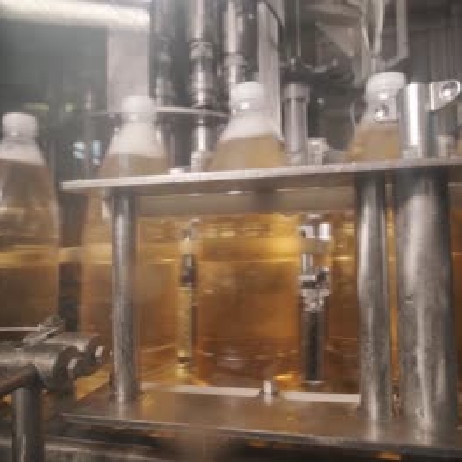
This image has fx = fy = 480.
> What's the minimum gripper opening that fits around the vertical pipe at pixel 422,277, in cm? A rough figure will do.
4 cm.
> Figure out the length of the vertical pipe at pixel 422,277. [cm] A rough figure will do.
24 cm.
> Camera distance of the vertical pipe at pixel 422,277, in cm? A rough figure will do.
33 cm.
